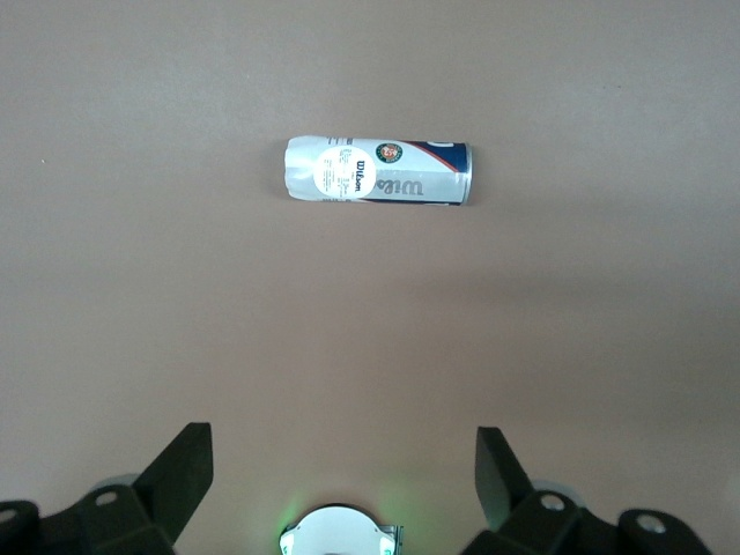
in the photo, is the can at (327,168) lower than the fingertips no
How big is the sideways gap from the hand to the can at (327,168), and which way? left: 42mm
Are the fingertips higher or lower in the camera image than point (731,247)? lower
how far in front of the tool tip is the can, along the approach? roughly 356mm
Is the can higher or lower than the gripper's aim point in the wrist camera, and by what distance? up: 160mm
